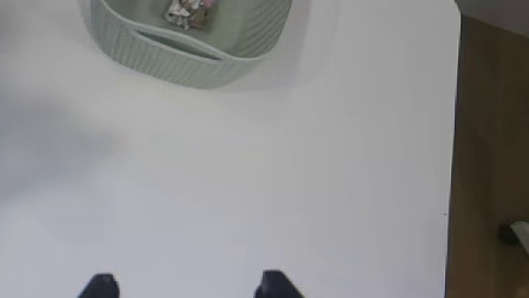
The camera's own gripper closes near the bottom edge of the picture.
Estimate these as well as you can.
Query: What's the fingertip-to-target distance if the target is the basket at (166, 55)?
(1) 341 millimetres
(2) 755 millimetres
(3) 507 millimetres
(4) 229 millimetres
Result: 1
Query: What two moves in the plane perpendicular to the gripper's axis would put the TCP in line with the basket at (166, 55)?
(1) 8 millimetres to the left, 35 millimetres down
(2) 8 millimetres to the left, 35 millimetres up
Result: 1
